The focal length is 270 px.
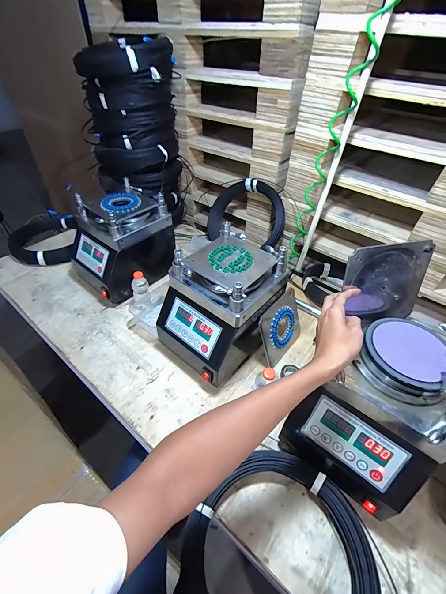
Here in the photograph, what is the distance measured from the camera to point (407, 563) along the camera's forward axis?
47.7cm

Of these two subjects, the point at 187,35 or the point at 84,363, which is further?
the point at 187,35

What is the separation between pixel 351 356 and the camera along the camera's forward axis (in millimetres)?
402

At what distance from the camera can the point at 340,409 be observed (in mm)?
486

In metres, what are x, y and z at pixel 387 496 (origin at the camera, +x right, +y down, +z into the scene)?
(0.271, 0.331, 0.451)

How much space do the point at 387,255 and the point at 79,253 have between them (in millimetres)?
876

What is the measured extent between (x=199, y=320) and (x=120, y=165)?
2.576 ft

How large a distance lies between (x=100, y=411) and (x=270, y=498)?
1.10m

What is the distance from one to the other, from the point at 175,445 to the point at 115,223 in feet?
2.12

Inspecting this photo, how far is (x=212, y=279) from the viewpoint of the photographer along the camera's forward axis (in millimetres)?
616

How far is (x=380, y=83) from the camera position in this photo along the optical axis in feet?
2.28

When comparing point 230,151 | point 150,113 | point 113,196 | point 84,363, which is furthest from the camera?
point 230,151

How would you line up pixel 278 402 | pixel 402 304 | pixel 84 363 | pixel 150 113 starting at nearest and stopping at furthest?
pixel 278 402, pixel 402 304, pixel 84 363, pixel 150 113

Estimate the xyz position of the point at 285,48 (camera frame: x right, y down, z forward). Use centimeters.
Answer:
(18.2, -72.0, 78.8)

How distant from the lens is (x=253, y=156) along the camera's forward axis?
1032 mm

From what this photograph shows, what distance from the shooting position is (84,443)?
134.6 cm

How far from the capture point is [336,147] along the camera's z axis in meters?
0.77

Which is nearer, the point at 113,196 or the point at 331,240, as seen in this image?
the point at 113,196

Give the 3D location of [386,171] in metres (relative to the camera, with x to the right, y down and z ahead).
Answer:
(0.568, -0.437, 0.948)

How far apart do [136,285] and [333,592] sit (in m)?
0.79

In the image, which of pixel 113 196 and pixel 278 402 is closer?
pixel 278 402

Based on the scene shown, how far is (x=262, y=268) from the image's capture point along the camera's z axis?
633mm

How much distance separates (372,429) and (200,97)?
1.33 meters
